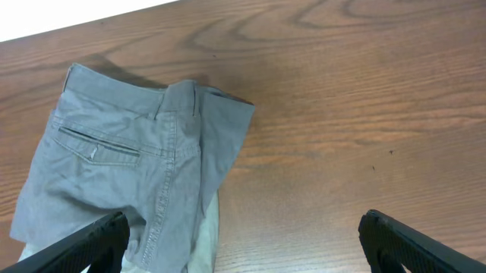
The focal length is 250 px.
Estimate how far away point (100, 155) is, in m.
0.324
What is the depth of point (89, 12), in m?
0.467
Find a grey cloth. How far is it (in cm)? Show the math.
Location: (140, 144)
Endpoints: (43, 136), (211, 199)
Size in pixels = √((211 − 43)² + (199 − 136)²) = 179 px
Physical size ≈ 25.2 cm
Distance from the camera = focal length × physical size / size in pixels = 250 × 25.2 / 179 = 35.2 cm
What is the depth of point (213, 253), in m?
0.358
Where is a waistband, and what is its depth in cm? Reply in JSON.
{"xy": [144, 101], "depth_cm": 35.9}
